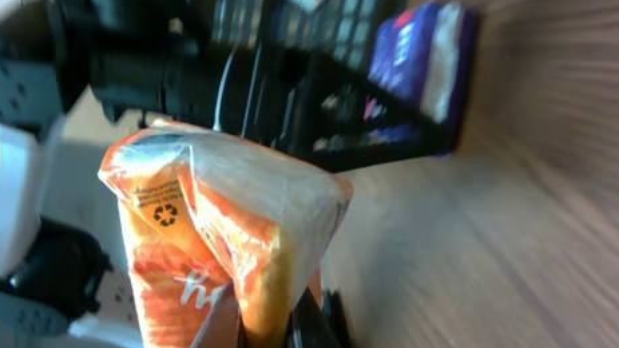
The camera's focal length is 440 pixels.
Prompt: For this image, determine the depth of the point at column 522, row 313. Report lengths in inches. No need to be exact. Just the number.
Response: 11

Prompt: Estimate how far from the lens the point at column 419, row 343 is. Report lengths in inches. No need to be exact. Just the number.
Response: 16

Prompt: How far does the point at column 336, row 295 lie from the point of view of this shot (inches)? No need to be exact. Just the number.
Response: 26

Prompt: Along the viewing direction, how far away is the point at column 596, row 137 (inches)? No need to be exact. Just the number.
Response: 10

